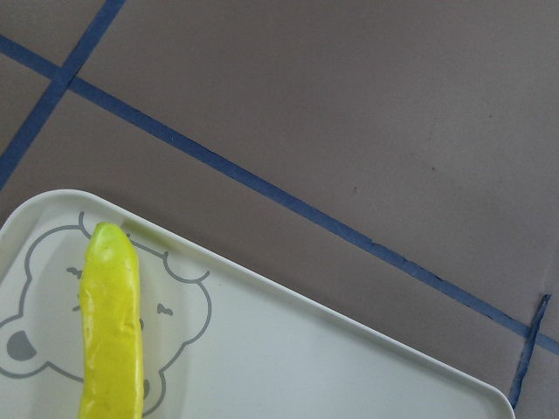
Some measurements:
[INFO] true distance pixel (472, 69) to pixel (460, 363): 9.6 in
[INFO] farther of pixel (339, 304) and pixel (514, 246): pixel (514, 246)
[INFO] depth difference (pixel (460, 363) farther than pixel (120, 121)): 2.2 in
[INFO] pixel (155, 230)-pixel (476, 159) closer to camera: pixel (155, 230)
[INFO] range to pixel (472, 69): 13.7 in
